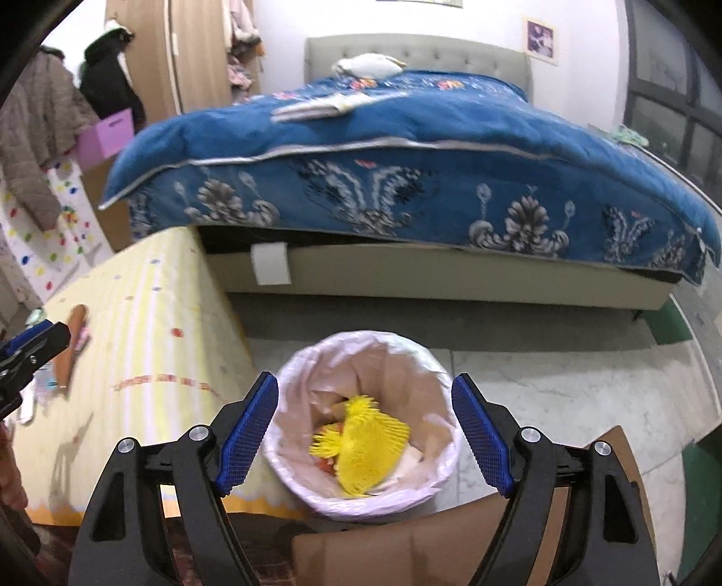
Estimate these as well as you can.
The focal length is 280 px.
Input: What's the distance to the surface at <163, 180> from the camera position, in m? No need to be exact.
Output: 0.43 meters
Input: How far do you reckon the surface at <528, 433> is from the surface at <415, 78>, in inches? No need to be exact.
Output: 82 inches
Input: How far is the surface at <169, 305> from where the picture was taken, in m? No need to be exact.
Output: 0.30 meters
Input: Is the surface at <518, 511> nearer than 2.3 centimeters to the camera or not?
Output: no
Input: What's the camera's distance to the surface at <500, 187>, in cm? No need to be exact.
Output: 40 centimeters
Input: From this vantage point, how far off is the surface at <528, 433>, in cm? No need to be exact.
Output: 7 centimeters
